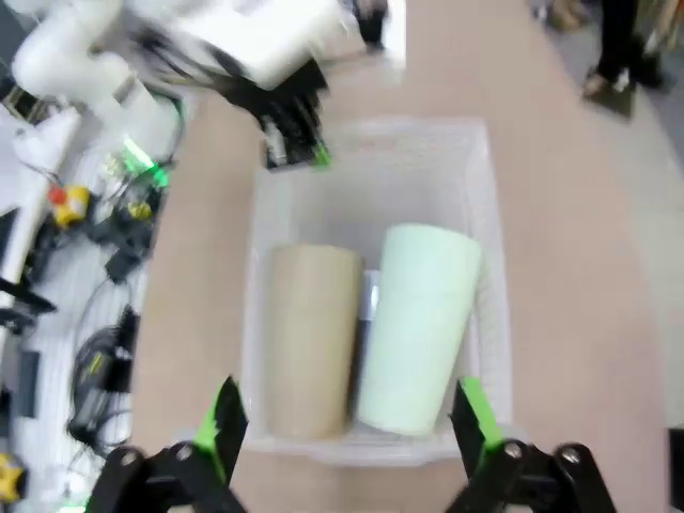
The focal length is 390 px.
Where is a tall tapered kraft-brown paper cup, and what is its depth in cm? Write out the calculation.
Pixel: (314, 282)
Edges: (298, 438), (318, 245)
Size in pixels = √((318 - 298)² + (438 - 245)²) = 194 px
Actual size ≈ 15.0 cm
Distance = focal length · actual size / size in pixels = 390 · 15.0 / 194 = 30.2 cm
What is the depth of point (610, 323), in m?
0.323
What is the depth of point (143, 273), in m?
0.640
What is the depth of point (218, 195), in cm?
48.1
